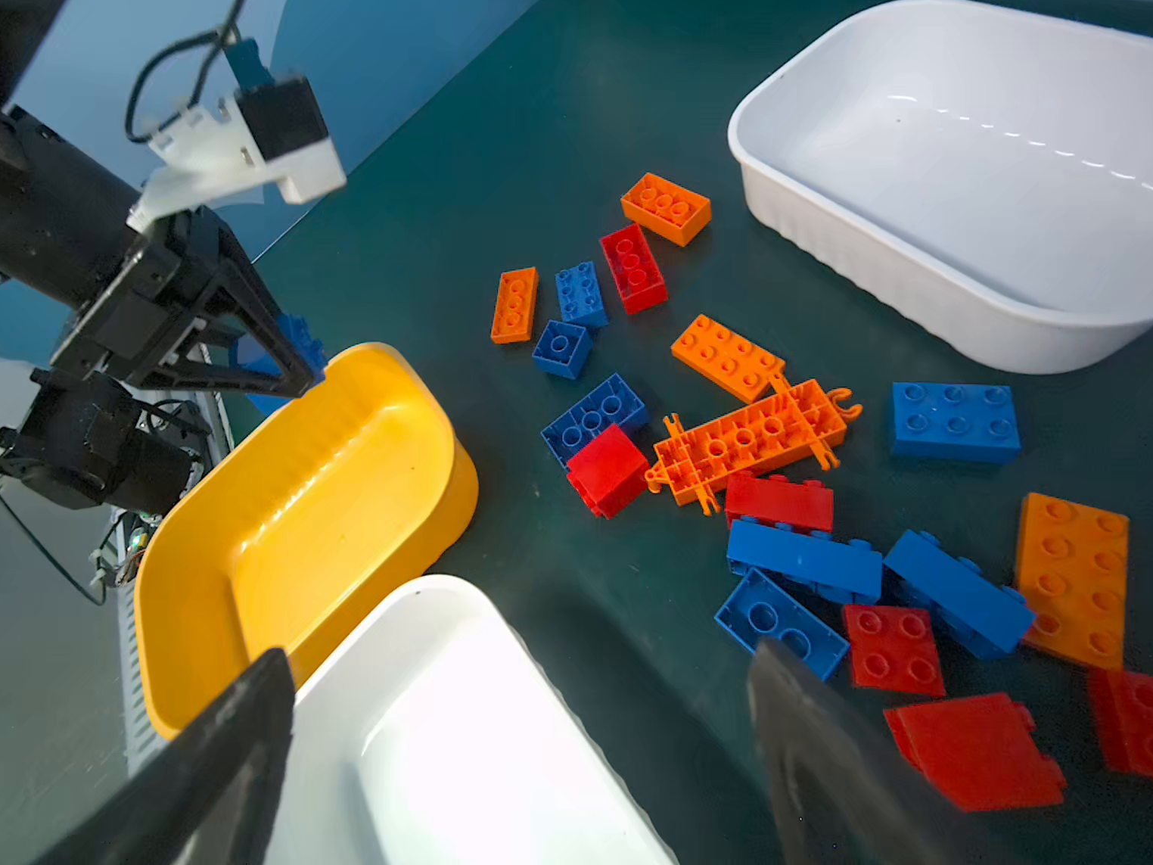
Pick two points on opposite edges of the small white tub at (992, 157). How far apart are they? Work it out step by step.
Real span ≈ 20.0 cm
Edge pixels: (952, 344), (1018, 11)
Apparent span = sqrt((1018 - 952)^2 + (344 - 11)^2) = 339 px
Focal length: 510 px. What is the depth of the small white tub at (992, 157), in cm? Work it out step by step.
Distance = focal length * real span / apparent span = 510 * 20.0 / 339 = 30.1 cm
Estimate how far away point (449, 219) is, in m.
0.539
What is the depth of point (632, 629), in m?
0.284
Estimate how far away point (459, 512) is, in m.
0.332
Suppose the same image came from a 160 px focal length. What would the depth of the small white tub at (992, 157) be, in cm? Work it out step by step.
Distance = focal length * real span / apparent span = 160 * 20.0 / 339 = 9.4 cm
